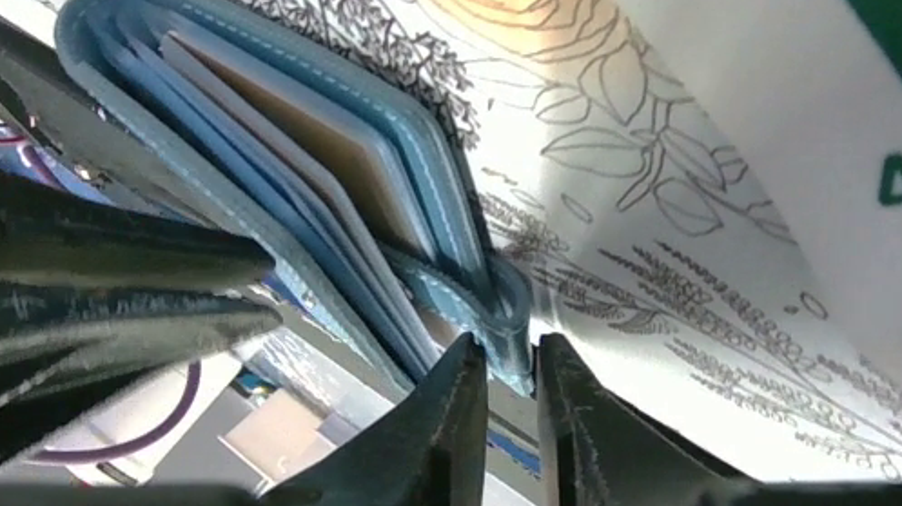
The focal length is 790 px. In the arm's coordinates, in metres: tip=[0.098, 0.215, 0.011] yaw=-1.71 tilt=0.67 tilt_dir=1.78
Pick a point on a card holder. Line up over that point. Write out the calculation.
Card holder: at (467, 287)
Where the gripper would land: (511, 346)
Error right in the image ≈ -0.011 m
Error up in the image ≈ 0.013 m
Image right, in the arm's axes = (cos(yaw), sin(yaw)) = (cos(-1.71), sin(-1.71)) = (-0.139, -0.990)
Image up, in the arm's axes = (-sin(yaw), cos(yaw)) = (0.990, -0.139)
Move = error right × image right + error up × image up = -0.011 × (-0.139, -0.990) + 0.013 × (0.990, -0.139) = (0.014, 0.009) m
Goal = tip + move = (0.098, 0.215) + (0.014, 0.009) = (0.112, 0.224) m
Length of the move = √(0.014² + 0.009²) = 0.017 m
Lined up already (within 0.02 m)? 0.017 < 0.02, so yes
